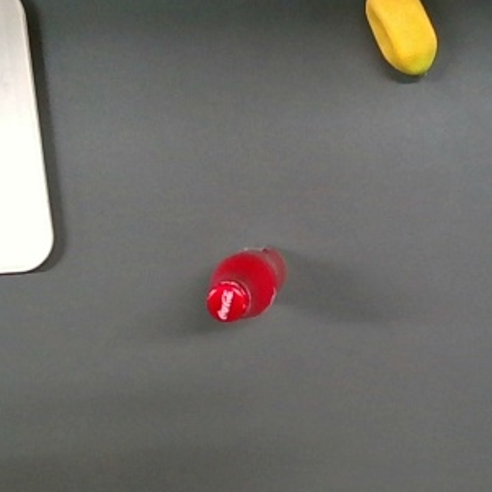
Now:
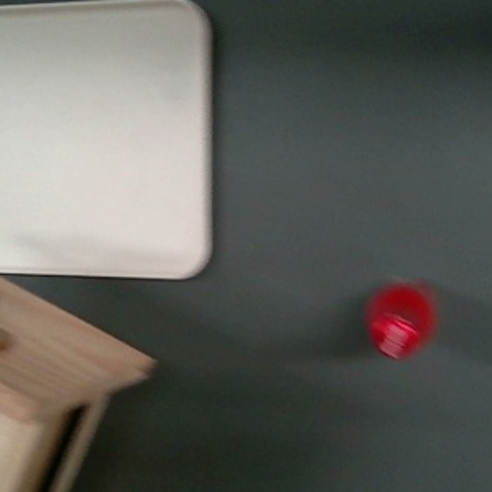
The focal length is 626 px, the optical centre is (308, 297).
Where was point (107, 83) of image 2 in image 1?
out of view
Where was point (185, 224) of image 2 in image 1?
[25, 214]
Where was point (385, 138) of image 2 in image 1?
[220, 111]
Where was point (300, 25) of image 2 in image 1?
[120, 0]
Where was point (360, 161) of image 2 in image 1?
[197, 135]
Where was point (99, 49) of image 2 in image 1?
out of view
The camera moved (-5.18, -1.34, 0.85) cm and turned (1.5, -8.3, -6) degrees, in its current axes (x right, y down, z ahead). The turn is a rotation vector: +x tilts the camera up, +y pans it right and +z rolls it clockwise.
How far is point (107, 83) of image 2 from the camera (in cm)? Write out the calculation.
Same point in image 1: out of view, so can't triangulate
Depth by eye ≈ 61.0 cm
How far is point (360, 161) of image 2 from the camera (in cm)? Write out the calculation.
Same point in image 1: (197, 135)
Lens distortion: small
Corrected for the turn = (197, 135) rotated by (-1.5, 8.3, 6) degrees = (305, 149)
Disparity in x = 305 − 360 = -55 px
Pixels from centre = 305 − 308 = -3 px
Depth = (focal length × move right − pixels from centre × move ahead) ÷ disparity = (626 × (-5.18) − (-3) × 0.85) ÷ (-55) = (-3242.68 − (-2.55)) ÷ (-55) = -3240.13 ÷ (-55) = 58.9 cm
